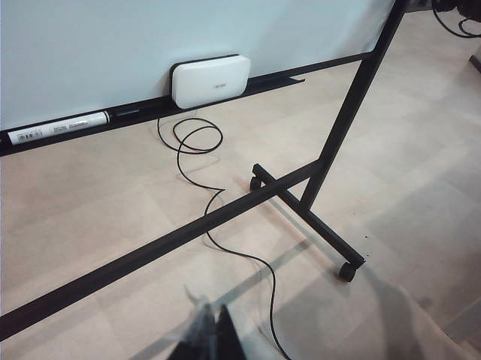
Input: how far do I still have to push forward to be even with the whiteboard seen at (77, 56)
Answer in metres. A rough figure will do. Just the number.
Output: 0.33
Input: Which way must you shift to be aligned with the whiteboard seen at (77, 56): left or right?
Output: left
